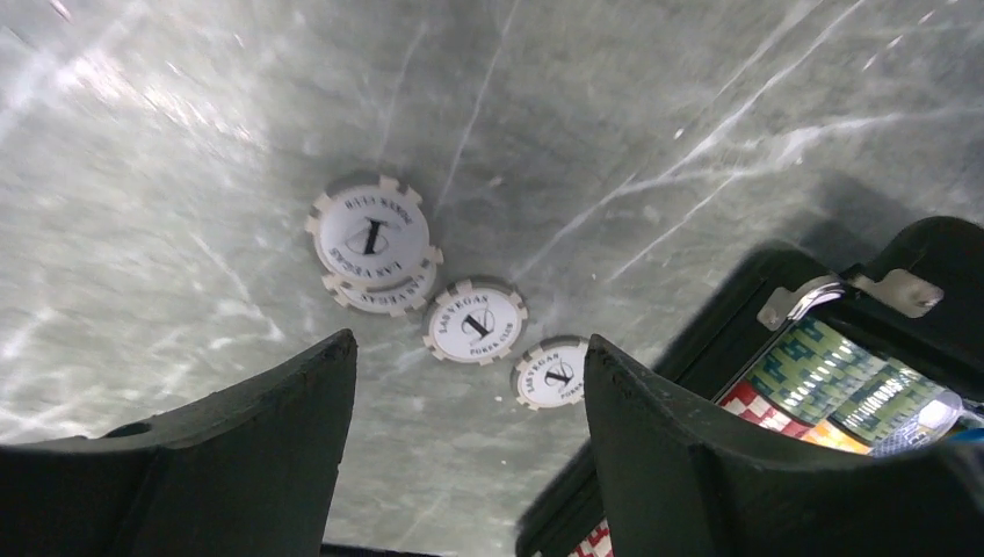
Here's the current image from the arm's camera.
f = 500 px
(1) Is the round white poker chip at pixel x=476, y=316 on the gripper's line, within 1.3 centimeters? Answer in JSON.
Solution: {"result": false}
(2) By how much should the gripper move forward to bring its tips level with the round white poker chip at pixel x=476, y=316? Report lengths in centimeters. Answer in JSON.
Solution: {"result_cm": 2.7}
